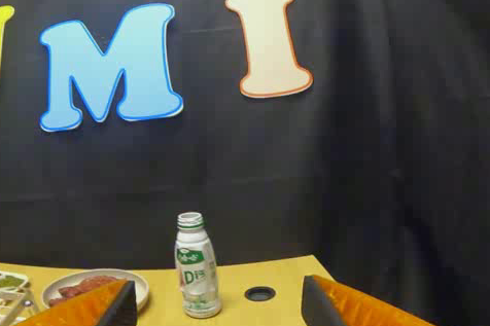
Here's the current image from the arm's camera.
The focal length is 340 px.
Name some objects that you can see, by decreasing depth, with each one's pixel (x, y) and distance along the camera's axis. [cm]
1. blue letter: [136, 53], 70.0 cm
2. white green bottle: [195, 255], 45.0 cm

